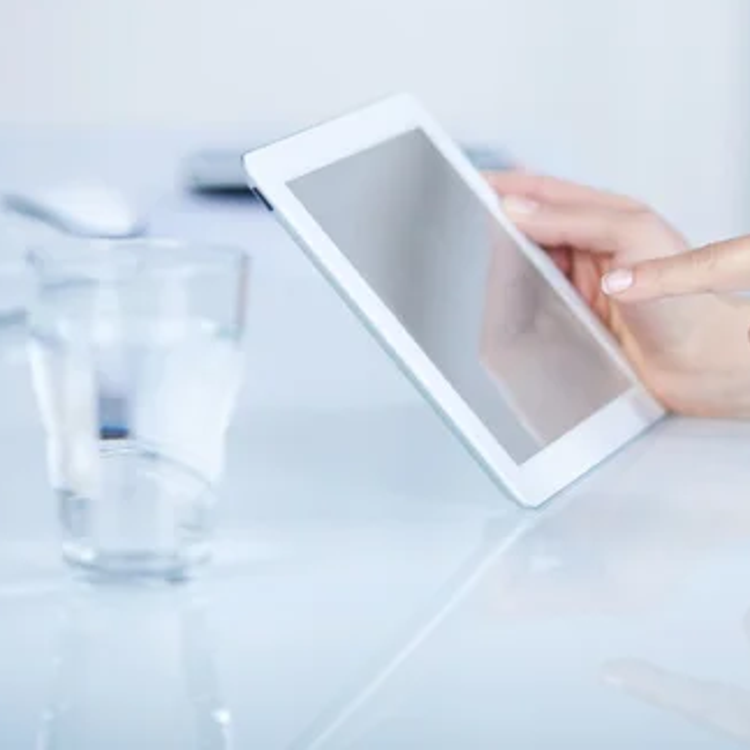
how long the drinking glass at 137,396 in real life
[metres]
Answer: It's 0.113 m long.
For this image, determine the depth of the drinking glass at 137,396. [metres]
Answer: I'd estimate 0.894 m.
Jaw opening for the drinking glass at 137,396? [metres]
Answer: Roughly 0.067 m.
